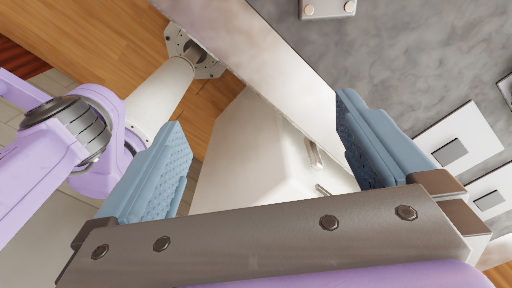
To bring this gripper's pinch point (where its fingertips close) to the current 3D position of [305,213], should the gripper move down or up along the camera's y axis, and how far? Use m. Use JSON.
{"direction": "down", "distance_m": 0.029}

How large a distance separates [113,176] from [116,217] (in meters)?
0.40

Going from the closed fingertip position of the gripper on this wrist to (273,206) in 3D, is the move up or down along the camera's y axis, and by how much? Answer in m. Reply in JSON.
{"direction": "down", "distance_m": 0.029}

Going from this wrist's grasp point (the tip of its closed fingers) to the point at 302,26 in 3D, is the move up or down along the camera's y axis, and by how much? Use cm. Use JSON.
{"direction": "up", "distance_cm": 22.3}

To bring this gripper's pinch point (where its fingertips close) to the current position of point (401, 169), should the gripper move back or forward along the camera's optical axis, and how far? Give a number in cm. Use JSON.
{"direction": "back", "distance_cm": 7.2}

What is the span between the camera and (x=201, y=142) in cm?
169.2

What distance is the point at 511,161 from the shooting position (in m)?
0.67

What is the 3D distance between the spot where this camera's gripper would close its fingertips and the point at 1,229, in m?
0.23

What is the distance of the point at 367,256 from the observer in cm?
5.1

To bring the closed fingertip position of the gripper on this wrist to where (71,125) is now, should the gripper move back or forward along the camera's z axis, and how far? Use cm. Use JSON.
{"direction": "forward", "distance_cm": 14.8}

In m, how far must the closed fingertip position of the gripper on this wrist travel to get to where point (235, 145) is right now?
0.80

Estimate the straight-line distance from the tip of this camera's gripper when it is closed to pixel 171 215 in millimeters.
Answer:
71

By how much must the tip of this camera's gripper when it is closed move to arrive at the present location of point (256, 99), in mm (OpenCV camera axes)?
(1, -186, 936)

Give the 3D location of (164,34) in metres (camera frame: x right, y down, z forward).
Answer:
(-0.470, -0.562, 1.261)

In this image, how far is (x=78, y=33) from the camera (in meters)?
1.30

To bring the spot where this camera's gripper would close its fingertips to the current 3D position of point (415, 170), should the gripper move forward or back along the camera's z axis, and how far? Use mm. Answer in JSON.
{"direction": "back", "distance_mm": 74}

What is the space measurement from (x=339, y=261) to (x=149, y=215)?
82 millimetres

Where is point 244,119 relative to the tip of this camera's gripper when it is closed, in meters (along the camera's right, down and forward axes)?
(-0.051, -0.094, 0.902)

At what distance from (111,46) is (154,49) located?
0.23m

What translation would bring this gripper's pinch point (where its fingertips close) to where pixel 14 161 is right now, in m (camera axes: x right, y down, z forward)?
(-0.222, 0.028, 0.071)
